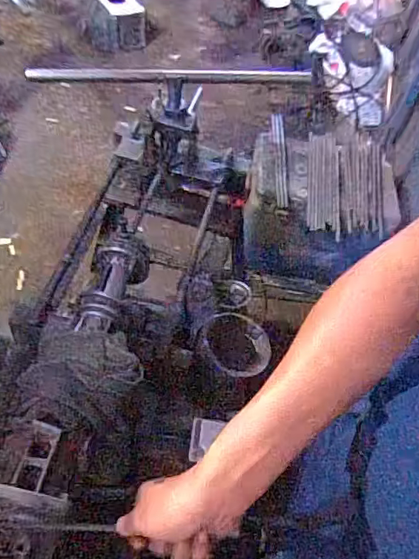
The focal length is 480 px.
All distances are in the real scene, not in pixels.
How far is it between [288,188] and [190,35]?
58.63 inches

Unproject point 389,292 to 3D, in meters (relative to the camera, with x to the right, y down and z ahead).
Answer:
(0.137, 0.011, 0.353)

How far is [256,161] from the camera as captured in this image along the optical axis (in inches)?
61.80

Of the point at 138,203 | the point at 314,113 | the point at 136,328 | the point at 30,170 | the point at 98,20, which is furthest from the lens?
the point at 98,20

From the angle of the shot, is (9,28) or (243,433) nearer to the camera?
(243,433)

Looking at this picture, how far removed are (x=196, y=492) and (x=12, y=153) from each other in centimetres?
190.5

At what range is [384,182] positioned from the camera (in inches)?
71.55

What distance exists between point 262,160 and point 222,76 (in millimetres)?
695

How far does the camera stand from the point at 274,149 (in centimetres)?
162.2

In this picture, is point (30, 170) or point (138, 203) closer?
point (138, 203)

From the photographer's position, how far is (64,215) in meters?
1.882

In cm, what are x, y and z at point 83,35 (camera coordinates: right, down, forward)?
(-59.3, -114.9, 252.9)

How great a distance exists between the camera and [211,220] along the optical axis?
1043 mm

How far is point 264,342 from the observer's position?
0.849 m

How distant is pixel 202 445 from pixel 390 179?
1481mm

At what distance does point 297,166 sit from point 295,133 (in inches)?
27.81

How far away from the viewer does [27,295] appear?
1.702m

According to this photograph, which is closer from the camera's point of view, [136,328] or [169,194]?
[136,328]

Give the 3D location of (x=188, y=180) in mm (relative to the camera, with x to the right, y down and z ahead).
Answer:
(-38, -197, 1035)

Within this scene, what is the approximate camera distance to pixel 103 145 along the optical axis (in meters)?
2.283

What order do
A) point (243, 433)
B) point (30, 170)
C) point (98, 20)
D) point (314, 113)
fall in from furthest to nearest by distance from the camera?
1. point (98, 20)
2. point (314, 113)
3. point (30, 170)
4. point (243, 433)

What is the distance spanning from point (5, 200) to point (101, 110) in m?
0.649

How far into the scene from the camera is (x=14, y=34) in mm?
2578
